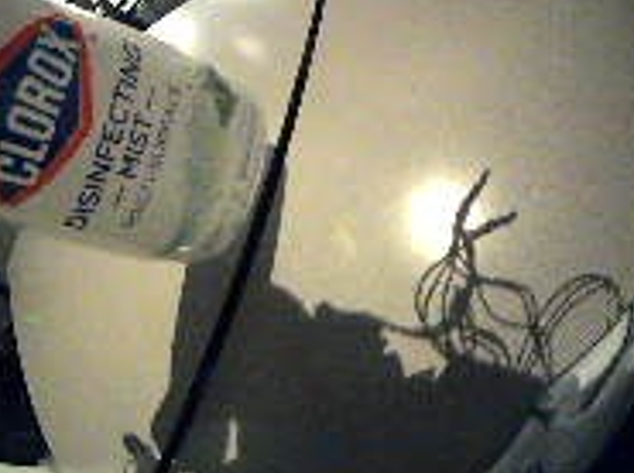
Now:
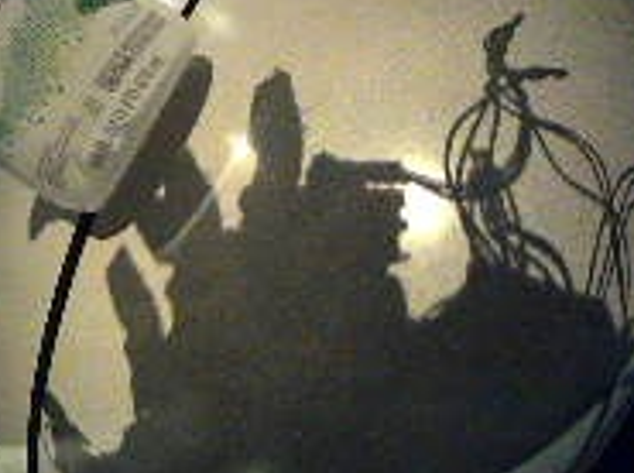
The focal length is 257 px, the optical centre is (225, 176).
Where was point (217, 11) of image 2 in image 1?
[349, 61]
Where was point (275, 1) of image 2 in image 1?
[409, 62]
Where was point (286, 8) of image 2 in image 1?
[422, 71]
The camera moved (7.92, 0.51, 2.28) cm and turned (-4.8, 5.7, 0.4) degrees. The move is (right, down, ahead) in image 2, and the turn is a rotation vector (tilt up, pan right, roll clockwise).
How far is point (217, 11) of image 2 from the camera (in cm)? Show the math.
Same point in image 1: (349, 61)
Lens distortion: too large to triangulate
Estimated depth ≈ 14.7 cm
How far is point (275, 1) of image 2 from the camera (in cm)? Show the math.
Same point in image 1: (409, 62)
Lens distortion: too large to triangulate
Estimated depth ≈ 11.7 cm
